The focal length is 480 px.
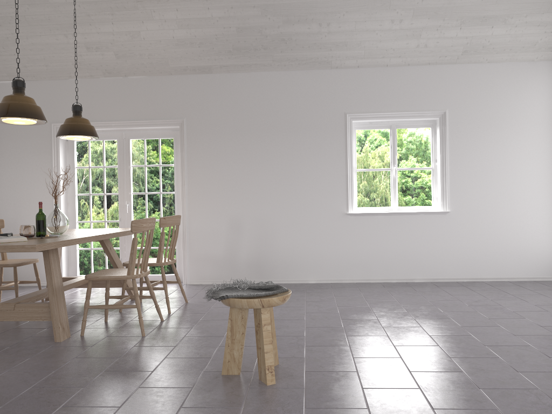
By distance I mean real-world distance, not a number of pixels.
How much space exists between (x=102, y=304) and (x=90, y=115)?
100 inches

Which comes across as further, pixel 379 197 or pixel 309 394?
pixel 379 197

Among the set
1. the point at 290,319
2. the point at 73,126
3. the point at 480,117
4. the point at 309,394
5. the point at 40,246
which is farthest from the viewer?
the point at 480,117

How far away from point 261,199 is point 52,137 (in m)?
2.80

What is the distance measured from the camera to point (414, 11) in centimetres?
522

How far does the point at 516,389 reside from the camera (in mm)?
2485

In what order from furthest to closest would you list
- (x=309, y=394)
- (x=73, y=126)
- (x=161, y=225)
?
(x=73, y=126) → (x=161, y=225) → (x=309, y=394)

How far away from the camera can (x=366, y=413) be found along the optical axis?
2.24 meters

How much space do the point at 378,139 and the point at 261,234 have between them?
6.29 feet

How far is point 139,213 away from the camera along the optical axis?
6281 millimetres

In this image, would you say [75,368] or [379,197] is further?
[379,197]

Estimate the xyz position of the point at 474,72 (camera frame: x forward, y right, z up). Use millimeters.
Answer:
(5791, 2400, 1629)

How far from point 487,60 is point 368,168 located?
6.21ft

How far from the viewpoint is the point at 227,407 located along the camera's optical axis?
2.34 m

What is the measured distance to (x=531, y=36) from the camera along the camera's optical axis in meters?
5.46

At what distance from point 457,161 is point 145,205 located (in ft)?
13.1

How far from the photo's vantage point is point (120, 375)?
9.20ft

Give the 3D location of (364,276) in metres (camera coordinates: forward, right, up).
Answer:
(5.89, 1.09, -0.86)

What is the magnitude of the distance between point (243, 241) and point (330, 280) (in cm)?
118

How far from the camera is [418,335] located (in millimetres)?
3520

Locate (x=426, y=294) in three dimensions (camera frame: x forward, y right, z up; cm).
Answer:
(505, 159, -93)

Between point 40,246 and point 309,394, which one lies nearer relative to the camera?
point 309,394

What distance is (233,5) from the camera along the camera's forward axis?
5217mm
